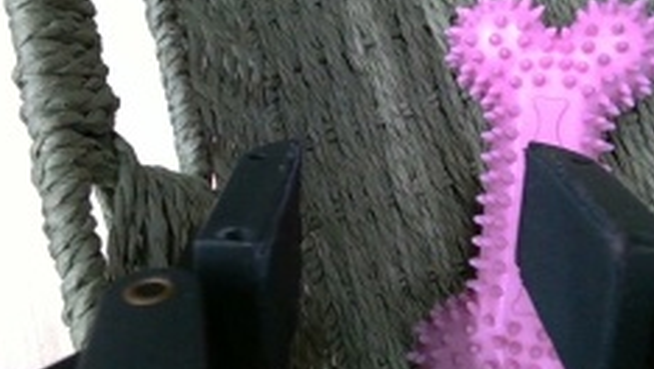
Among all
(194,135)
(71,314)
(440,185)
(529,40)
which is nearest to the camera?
(71,314)

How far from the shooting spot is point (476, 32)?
161 millimetres

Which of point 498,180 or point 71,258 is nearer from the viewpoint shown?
point 71,258

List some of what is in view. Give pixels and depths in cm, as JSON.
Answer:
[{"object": "pink spiky bone toy", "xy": [557, 71], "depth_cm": 15.4}]

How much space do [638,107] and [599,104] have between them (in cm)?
3.1

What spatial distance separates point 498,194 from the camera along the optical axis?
15.6 centimetres

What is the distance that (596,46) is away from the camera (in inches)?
5.97

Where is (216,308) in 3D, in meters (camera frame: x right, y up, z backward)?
(-0.013, -0.015, -0.074)

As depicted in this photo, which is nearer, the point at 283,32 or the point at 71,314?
the point at 71,314

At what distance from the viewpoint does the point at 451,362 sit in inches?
6.27

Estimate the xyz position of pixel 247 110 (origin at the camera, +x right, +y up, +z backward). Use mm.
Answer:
(-23, 22, -178)

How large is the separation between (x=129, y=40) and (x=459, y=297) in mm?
152

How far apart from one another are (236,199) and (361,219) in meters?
0.118

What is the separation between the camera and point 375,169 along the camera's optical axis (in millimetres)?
195

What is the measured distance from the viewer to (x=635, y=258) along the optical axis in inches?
2.63

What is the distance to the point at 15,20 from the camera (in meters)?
0.093

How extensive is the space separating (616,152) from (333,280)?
9.5 centimetres

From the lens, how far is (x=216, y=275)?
0.072 m
